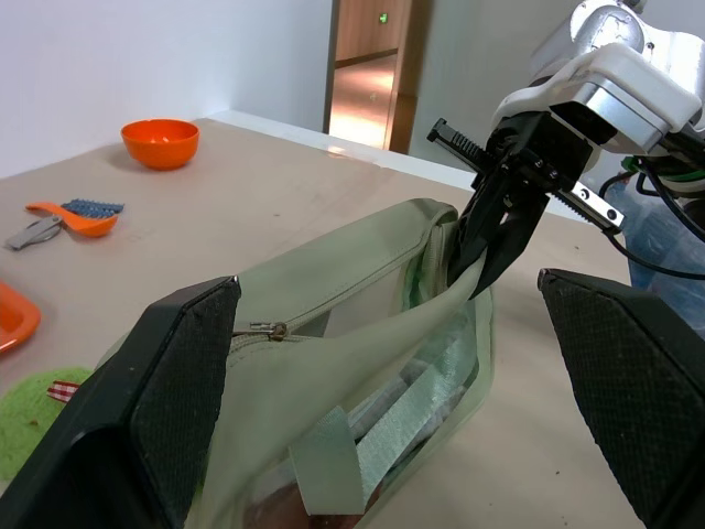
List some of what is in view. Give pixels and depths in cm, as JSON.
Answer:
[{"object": "lime fuzz", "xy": [39, 412], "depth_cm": 28.0}]

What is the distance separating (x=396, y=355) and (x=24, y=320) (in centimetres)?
31.1

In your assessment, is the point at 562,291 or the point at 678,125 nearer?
the point at 562,291

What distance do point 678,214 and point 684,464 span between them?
0.30 m

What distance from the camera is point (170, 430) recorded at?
0.07 m

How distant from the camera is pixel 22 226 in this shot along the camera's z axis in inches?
18.56

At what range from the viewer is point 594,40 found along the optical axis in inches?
9.05

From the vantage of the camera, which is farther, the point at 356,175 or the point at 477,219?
the point at 356,175

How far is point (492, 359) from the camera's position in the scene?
370 millimetres

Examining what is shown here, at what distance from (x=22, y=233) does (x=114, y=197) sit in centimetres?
11.7

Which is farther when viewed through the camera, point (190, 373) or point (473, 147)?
point (473, 147)

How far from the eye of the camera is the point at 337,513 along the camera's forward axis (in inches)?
7.82

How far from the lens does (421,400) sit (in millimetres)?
273

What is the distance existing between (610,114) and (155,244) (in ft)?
1.44

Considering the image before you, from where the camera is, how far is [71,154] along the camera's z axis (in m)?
0.64

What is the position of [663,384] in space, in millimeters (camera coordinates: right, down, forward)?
(46, 18, 64)

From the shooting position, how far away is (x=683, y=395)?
61 millimetres

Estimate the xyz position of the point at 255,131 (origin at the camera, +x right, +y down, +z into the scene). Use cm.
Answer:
(-18.8, -25.4, 82.1)
